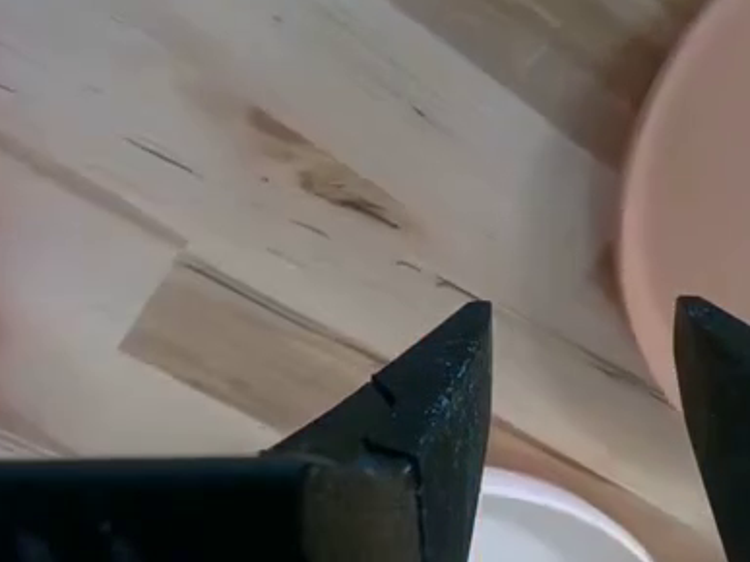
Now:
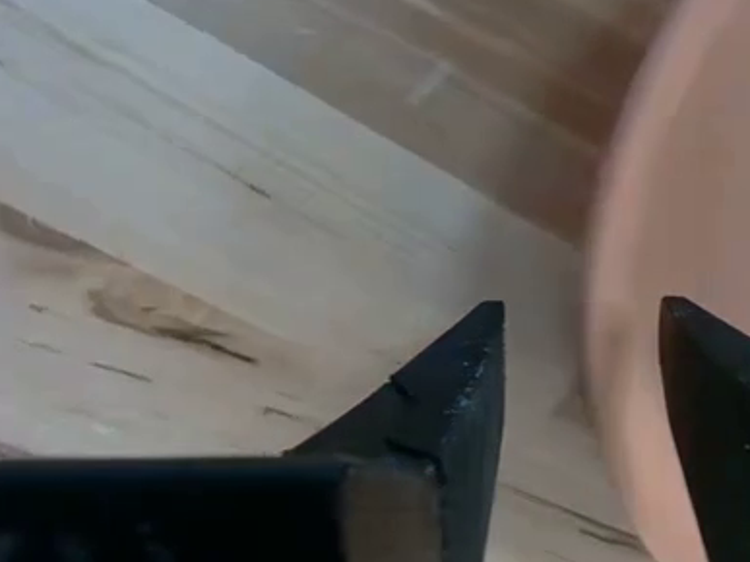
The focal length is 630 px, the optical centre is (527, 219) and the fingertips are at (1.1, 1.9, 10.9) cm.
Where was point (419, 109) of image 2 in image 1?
[526, 72]
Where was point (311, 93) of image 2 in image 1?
[463, 55]
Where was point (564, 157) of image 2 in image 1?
[609, 111]
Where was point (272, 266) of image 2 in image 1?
[421, 163]
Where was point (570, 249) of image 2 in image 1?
[609, 170]
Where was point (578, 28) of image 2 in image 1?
[622, 31]
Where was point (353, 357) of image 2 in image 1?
[463, 230]
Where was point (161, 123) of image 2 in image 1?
[366, 64]
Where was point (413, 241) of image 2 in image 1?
[510, 153]
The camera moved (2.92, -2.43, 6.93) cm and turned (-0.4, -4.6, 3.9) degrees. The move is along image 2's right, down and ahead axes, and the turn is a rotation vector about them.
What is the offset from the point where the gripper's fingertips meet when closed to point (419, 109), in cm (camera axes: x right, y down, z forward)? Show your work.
Match in image 1: (526, 72)
Lens distortion: small
Without the rotation = (526, 72) rotated by (0.4, 4.6, -3.9) degrees = (566, 66)
Disparity in x = 566 - 419 = 147 px
Pixels from centre = 566 - 527 = 39 px
Depth = (focal length · move right - pixels from centre · move ahead) / disparity = (630 · 2.92 - 39 · 6.93) / 147 = (1839.6 - 270.27) / 147 = 1569.33 / 147 = 10.7 cm
Right of the camera = (x - centre x) · depth / focal length = (419 - 527) · 10.7 / 630 = -1.8 cm
Down from the camera = (y - centre y) · depth / focal length = (109 - 219) · 10.7 / 630 = -1.9 cm
From the fingertips = (right, down, depth) - fingertips = (-1.8, -1.9, 10.7) - (1.1, 1.9, 10.9) = (-2.9, -3.8, -0.2) cm
Between the fingers? no
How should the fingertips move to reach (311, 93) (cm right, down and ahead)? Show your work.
Match in image 1: (463, 55)
Lens distortion: small
Without the rotation = (463, 55) rotated by (0.4, 4.6, -3.9) degrees = (503, 54)
Disparity in x = 503 - 311 = 192 px
Pixels from centre = 503 - 527 = -24 px
Depth = (focal length · move right - pixels from centre · move ahead) / disparity = (630 · 2.92 - (-24) · 6.93) / 192 = (1839.6 - (-166.32)) / 192 = 2005.92 / 192 = 10.4 cm
Right of the camera = (x - centre x) · depth / focal length = (311 - 527) · 10.4 / 630 = -3.6 cm
Down from the camera = (y - centre y) · depth / focal length = (93 - 219) · 10.4 / 630 = -2.1 cm
From the fingertips = (right, down, depth) - fingertips = (-3.6, -2.1, 10.4) - (1.1, 1.9, 10.9) = (-4.7, -4.0, -0.5) cm
Between the fingers? no
